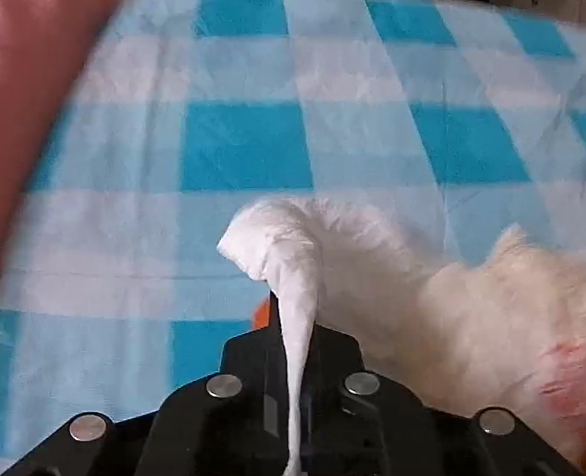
Query: The point at <420, 277> — depth?
A. 9.2 cm B. 5.8 cm C. 22.7 cm D. 14.4 cm
Result: D.
Query: Could you tell me how far apart the point at <433, 379> and the point at <420, 277> really are?
A. 6.6 cm B. 2.0 cm C. 3.6 cm D. 11.9 cm
Result: C.
Query: Is the point at <328, 356> more than 22 cm from where the picture was taken?
A. No B. Yes
Result: A.
Query: Camera distance of the point at <66, 256>?
A. 15.1 cm B. 6.9 cm C. 3.2 cm D. 32.9 cm
Result: A.
Query: Verify: the point at <197, 324> has smaller depth from the camera than the point at <53, 171>.
A. Yes B. No
Result: A.
Query: Compute the depth of the point at <303, 373> in camera coordinates.
A. 16.3 cm B. 8.7 cm C. 30.4 cm
Result: B.
